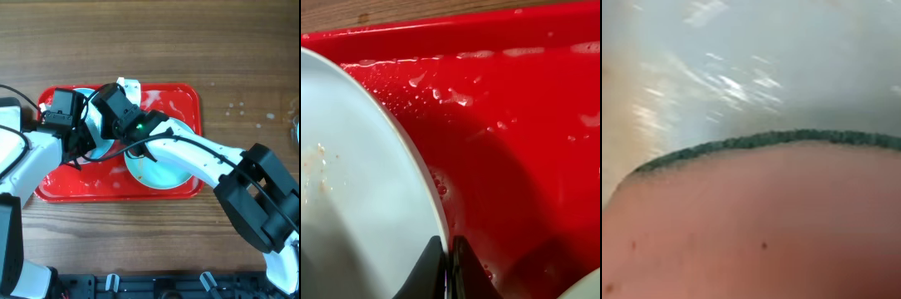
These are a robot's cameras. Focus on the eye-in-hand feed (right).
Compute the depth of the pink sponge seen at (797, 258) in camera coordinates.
It's 6.7 cm away.

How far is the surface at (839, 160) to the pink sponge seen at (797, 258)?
Approximately 1.5 cm.

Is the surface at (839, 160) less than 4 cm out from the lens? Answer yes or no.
No.

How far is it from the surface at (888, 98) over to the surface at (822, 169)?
They're about 4.1 cm apart.

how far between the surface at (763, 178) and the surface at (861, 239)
Roughly 1.6 cm.

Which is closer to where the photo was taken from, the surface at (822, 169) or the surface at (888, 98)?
The closer one is the surface at (822, 169).

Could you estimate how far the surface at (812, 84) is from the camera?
About 10.8 cm from the camera.

